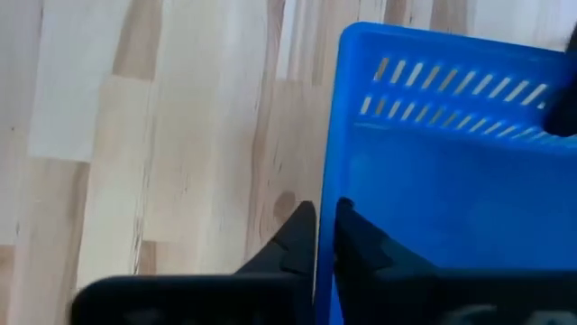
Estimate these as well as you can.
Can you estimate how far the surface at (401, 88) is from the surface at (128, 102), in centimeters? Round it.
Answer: About 20 cm.
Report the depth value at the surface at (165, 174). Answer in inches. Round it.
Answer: About 9 in.
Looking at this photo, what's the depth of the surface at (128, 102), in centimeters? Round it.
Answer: About 23 cm.
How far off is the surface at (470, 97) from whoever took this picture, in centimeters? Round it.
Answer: About 15 cm.
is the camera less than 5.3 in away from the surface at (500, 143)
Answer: No.
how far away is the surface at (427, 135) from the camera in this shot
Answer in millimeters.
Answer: About 190 mm.
